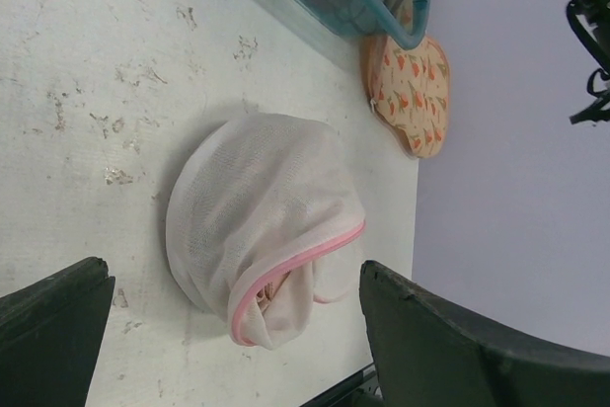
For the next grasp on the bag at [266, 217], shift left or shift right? right
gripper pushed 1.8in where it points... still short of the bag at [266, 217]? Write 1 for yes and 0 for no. 1
